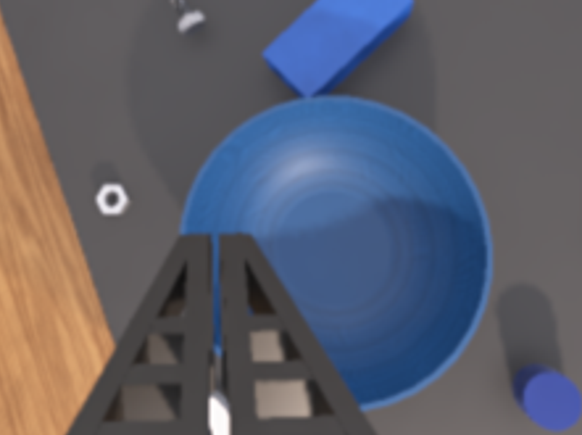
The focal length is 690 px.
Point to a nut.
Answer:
[106,193]

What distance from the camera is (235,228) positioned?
46.0cm

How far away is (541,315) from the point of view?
0.46 m

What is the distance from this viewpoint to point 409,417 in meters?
0.46

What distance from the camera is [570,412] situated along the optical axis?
42.6cm

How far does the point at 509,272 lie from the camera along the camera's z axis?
0.46 m

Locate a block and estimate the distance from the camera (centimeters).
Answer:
(338, 30), 44.4 centimeters

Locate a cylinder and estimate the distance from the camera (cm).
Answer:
(546, 396), 42.8 cm

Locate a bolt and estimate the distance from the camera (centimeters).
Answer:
(183, 9), 47.6 centimeters

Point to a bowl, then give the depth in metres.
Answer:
[356,235], 0.467 metres
